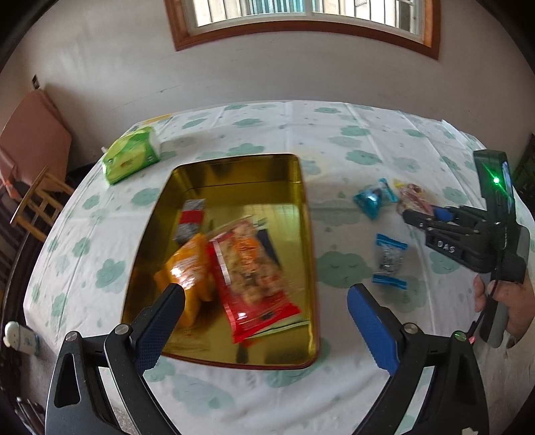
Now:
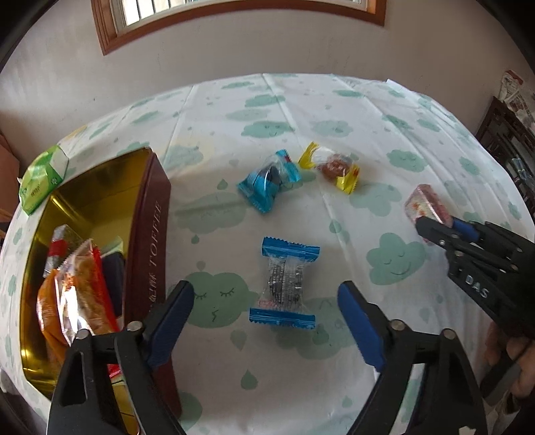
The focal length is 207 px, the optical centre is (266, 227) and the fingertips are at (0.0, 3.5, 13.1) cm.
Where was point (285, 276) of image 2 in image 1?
[392, 257]
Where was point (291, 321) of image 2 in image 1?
[395, 284]
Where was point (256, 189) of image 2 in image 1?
[368, 202]
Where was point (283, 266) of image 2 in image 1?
[391, 251]
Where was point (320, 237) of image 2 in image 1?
[405, 239]
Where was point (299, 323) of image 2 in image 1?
[399, 285]
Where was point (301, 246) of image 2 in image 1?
[397, 242]
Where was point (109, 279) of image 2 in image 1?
[266, 249]
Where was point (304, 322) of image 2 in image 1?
[401, 285]
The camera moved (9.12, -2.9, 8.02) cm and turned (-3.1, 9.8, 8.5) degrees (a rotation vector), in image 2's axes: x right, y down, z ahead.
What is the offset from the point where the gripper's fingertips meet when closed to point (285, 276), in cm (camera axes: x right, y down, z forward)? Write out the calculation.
In image 1: (392, 257)
Lens distortion: too large to triangulate
Estimated depth ≈ 13.1 cm
Right of the camera = (x − centre x) × depth / focal length = (285 − 266) × 13.1 / 207 = 1.2 cm
Down from the camera = (y − centre y) × depth / focal length = (276 − 227) × 13.1 / 207 = 3.1 cm
From the fingertips = (right, down, depth) − fingertips = (1.2, 3.1, 13.1) − (0.0, 3.5, 13.1) = (1.2, -0.4, 0.0) cm
Would the fingertips close on that exact spot? yes
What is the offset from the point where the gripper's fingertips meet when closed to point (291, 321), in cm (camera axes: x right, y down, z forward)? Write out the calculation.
In image 1: (395, 284)
Lens distortion: large, but it has little effect on this depth
Without the rotation = (395, 284) rotated by (3.1, -9.8, -8.5) degrees = (355, 253)
Shift in y = 253 − 321 = -68 px
Pixels from centre = 253 − 227 = 26 px
Depth = (focal length × move down − pixels from centre × move ahead) / shift = (207 × (-2.9) − 26 × 8.02) / (-68) = (-600.3 − 208.52) / (-68) = -808.82 / (-68) = 11.9 cm
Right of the camera ≈ 1.6 cm
Down from the camera ≈ 5.9 cm
From the fingertips = (right, down, depth) − fingertips = (1.6, 5.9, 11.9) − (0.0, 3.5, 13.1) = (1.6, 2.4, -1.2) cm
Would the fingertips close on that exact spot? no
